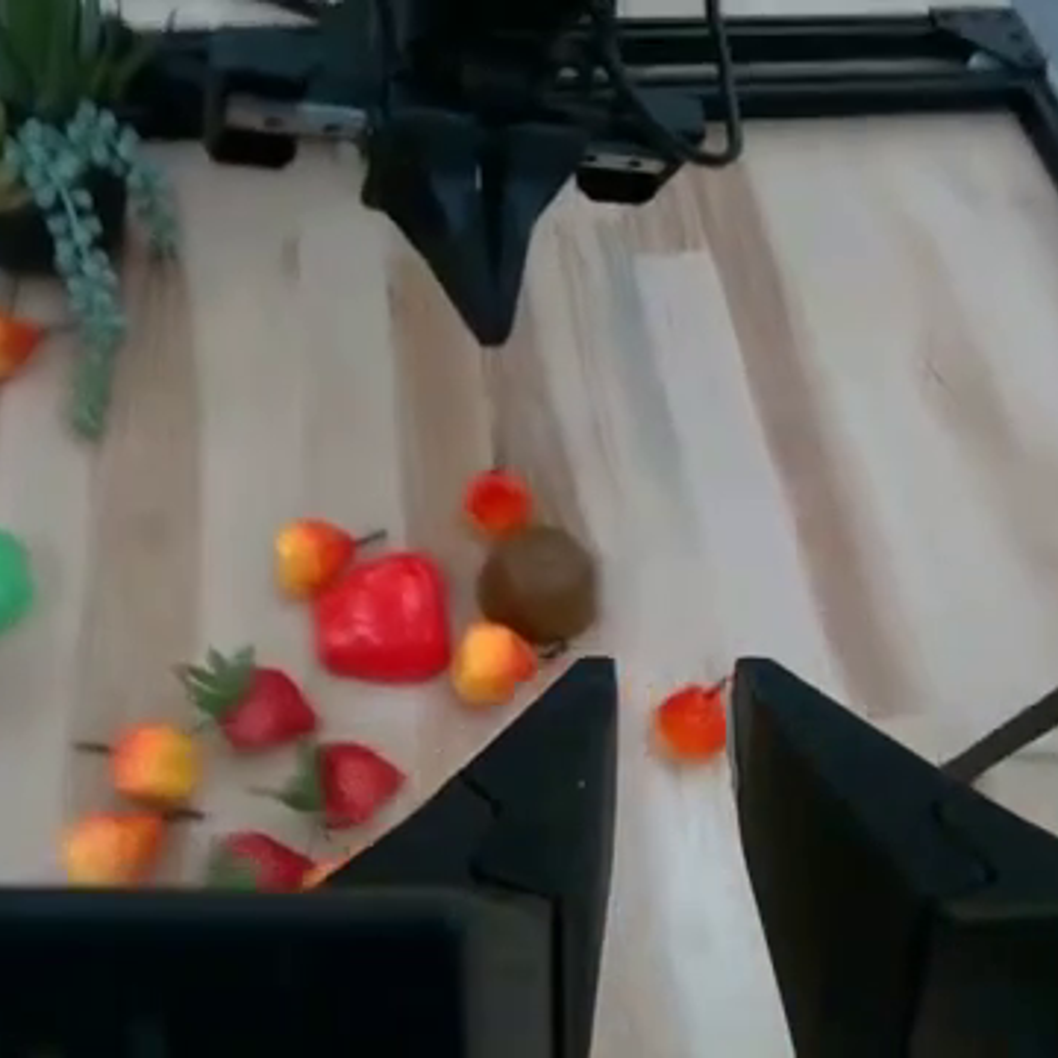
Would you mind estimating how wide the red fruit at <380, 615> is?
5.3 cm.
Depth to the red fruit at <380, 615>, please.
38.0 cm.
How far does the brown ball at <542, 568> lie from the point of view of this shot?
38.8 cm.
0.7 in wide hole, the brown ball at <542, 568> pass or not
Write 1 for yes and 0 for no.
0
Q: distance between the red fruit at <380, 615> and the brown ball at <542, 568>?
6.7 cm.
